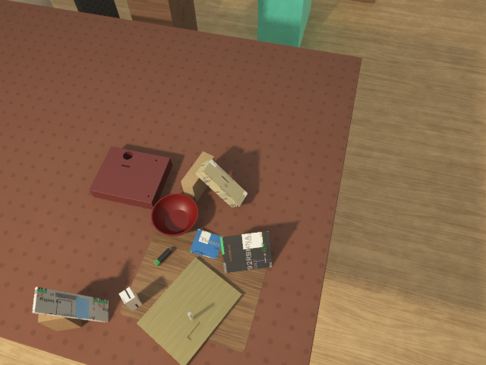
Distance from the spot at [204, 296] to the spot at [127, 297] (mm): 174
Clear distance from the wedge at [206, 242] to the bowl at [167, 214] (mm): 16
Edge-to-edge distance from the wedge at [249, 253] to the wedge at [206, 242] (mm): 6
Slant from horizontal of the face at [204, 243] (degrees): 11
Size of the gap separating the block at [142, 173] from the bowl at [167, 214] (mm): 13
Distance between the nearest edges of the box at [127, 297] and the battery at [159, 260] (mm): 80
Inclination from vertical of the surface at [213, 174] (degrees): 48
